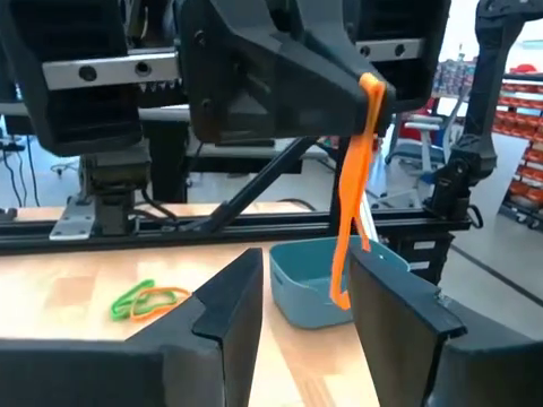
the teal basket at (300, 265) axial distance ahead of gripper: 0.317 m
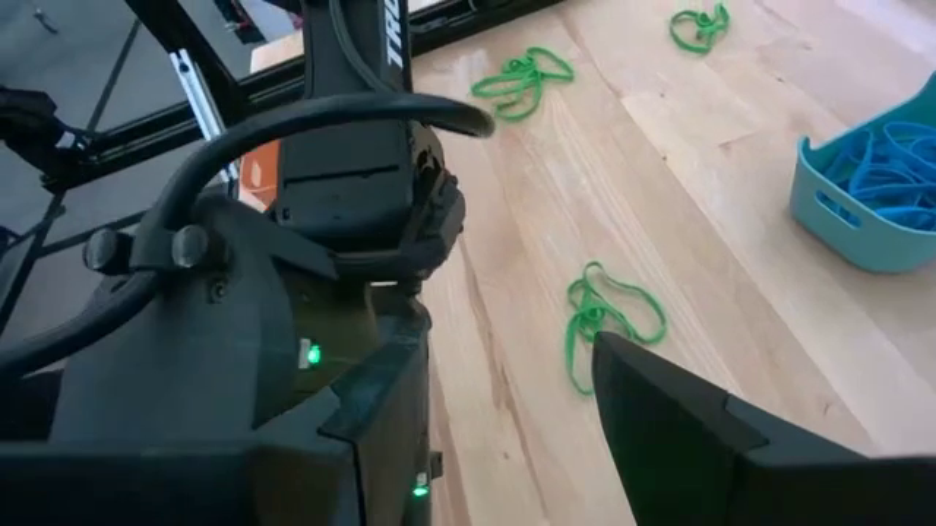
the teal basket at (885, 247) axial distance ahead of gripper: 0.176 m
